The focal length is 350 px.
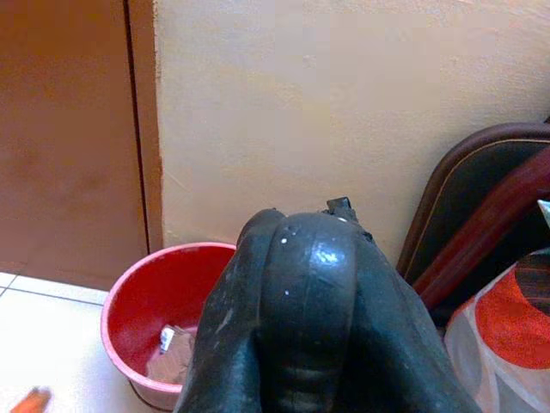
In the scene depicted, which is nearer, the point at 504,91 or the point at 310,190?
the point at 504,91

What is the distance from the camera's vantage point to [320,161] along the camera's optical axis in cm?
55.4

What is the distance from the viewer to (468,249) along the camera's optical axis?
1.524 ft

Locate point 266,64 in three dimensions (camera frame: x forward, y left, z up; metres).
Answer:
(0.470, 0.012, 0.184)

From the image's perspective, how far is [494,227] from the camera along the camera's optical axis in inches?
16.98

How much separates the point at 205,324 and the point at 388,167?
0.523 meters

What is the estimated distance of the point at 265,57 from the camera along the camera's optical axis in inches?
18.26

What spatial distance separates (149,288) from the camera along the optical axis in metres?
0.679

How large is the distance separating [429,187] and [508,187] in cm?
11.1

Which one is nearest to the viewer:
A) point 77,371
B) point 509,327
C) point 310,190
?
point 509,327

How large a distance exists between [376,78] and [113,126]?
414 millimetres

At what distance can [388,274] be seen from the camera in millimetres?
66

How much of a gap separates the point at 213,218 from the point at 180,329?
0.308m

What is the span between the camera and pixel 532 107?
463 millimetres

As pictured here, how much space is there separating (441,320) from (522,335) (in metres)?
0.161

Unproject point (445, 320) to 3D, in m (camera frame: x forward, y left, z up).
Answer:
(0.538, -0.262, -0.183)

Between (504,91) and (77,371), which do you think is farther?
(77,371)

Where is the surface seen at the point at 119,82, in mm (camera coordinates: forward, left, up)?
(515, 232, 177)

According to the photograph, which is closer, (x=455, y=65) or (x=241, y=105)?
(x=455, y=65)

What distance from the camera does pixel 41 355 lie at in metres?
0.753

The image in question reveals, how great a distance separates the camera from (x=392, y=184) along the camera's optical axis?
0.565 meters

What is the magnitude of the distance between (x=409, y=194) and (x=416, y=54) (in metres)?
0.223

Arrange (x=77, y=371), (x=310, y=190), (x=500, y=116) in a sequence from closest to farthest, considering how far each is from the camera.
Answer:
(x=500, y=116) < (x=310, y=190) < (x=77, y=371)
